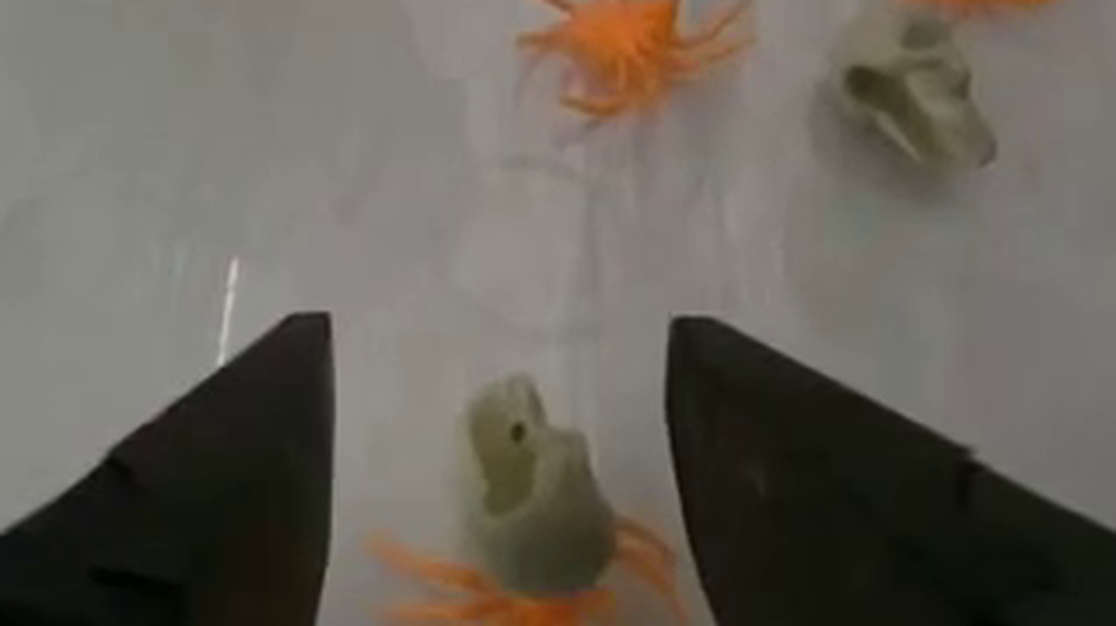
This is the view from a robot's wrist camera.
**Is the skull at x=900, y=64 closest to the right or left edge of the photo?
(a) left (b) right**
(b)

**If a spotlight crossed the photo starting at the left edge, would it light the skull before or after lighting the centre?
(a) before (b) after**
(b)

